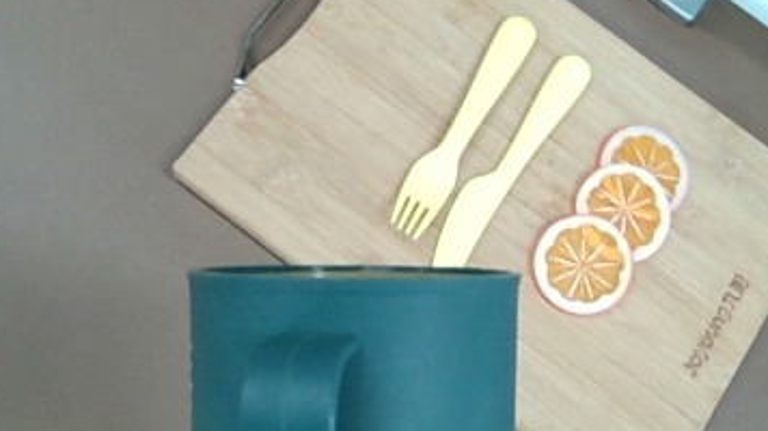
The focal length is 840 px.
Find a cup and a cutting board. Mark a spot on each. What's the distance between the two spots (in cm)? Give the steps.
Cup: pixel (318, 363), depth ≈ 14.9 cm
Cutting board: pixel (307, 151), depth ≈ 47.7 cm
Difference across the image ≈ 6.6 cm
Depth difference = 47.7 - 14.9 = 32.8 cm
Total distance = √(difference across the image² + depth difference²) = √(6.6² + 32.8²) = 33.5 cm
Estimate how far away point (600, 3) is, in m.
0.538
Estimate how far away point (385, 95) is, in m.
0.491
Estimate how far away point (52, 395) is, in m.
0.441
